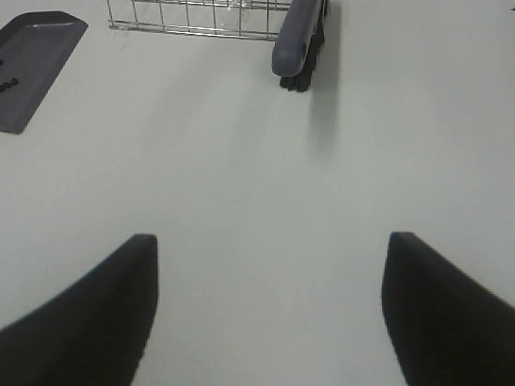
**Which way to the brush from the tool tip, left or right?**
right

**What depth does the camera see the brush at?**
roughly 48.8 centimeters

